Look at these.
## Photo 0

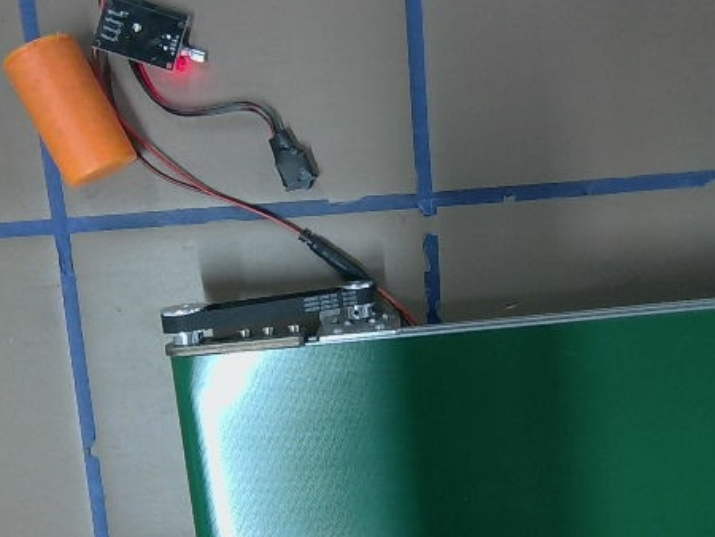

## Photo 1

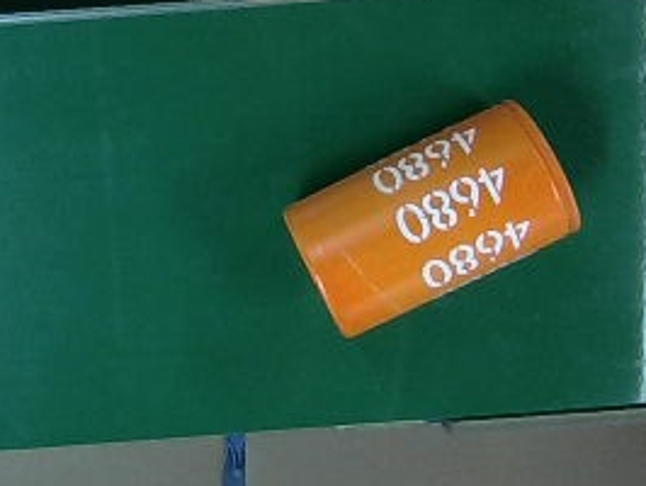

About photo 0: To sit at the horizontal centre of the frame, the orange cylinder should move right.
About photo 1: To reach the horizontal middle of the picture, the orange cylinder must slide left.
